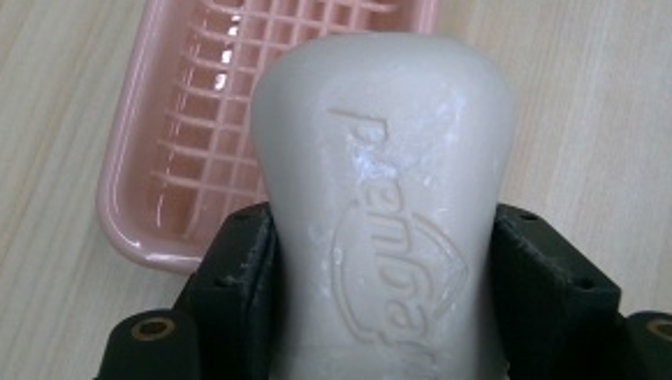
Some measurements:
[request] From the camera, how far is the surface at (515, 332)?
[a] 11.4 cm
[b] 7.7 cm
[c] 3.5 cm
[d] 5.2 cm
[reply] b
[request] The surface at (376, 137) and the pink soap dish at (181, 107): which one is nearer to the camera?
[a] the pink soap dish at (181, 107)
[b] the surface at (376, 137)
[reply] b
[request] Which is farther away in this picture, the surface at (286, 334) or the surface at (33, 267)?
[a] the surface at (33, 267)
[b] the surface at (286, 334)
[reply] a
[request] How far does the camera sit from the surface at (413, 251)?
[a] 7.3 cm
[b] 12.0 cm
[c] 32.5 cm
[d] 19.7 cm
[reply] a
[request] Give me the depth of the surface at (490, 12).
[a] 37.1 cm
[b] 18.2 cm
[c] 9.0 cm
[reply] b
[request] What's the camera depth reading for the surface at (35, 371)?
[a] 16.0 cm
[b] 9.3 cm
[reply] a
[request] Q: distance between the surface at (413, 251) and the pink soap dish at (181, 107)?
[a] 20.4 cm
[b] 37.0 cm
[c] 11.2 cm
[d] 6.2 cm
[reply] c
